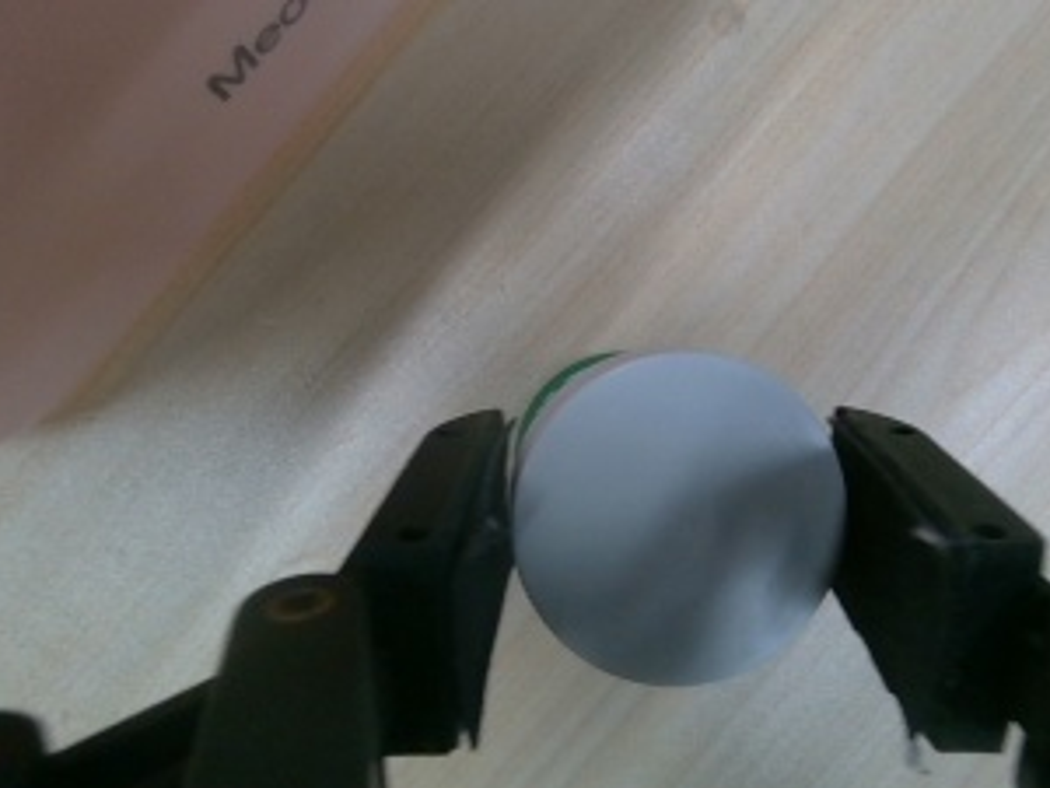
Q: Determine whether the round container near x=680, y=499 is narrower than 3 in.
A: yes
